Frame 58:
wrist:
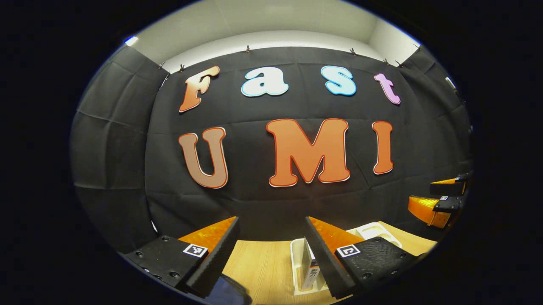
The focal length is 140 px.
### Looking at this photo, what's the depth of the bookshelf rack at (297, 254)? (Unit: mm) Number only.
379

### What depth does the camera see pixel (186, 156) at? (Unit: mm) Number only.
636

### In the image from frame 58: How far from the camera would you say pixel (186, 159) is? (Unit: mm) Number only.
639

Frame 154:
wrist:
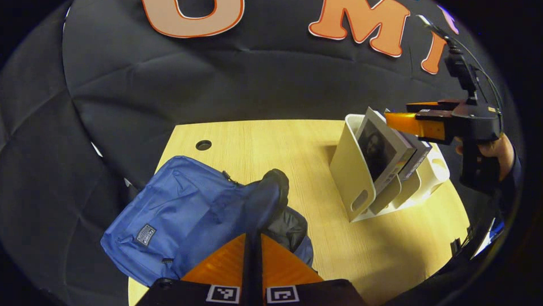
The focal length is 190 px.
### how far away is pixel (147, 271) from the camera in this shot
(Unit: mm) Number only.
204

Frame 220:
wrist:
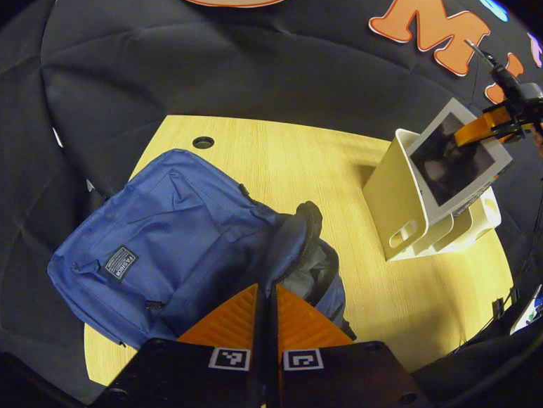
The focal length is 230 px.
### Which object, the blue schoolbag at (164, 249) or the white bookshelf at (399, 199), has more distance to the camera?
white bookshelf

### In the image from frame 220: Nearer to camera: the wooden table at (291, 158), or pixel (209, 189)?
pixel (209, 189)

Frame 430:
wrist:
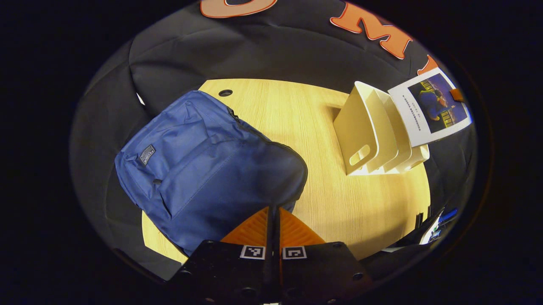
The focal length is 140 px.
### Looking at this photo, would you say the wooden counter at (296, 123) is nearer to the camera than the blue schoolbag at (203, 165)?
no

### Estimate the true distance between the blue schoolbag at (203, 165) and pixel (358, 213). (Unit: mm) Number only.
388

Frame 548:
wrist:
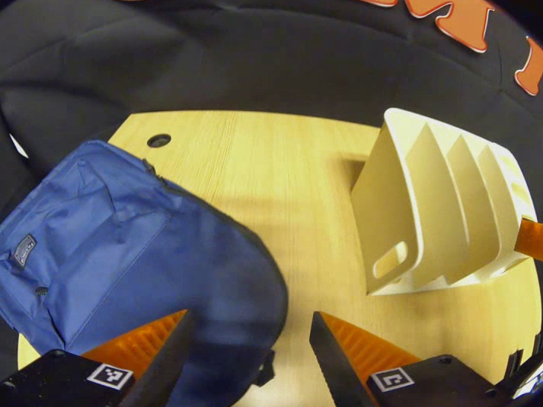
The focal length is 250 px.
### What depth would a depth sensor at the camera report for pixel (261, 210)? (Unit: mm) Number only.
412

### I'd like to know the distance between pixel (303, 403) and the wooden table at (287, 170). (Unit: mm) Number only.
459

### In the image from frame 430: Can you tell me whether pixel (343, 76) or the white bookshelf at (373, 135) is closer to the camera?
white bookshelf at (373, 135)

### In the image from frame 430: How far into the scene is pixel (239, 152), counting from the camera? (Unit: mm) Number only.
270

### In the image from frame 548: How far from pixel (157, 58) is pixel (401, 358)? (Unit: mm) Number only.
647

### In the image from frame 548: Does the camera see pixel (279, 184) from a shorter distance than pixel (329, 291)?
no

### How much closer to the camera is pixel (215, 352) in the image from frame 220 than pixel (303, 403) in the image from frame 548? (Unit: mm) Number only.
157

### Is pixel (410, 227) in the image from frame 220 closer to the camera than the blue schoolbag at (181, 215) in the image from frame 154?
no

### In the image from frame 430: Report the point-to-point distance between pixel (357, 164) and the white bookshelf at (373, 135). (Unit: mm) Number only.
93

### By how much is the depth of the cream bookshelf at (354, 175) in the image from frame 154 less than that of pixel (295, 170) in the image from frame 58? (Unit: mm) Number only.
178

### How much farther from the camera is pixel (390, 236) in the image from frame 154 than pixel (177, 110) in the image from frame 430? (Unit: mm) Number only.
111

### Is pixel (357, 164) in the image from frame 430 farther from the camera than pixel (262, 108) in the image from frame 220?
no

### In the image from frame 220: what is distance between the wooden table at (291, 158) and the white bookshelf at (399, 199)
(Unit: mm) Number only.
300

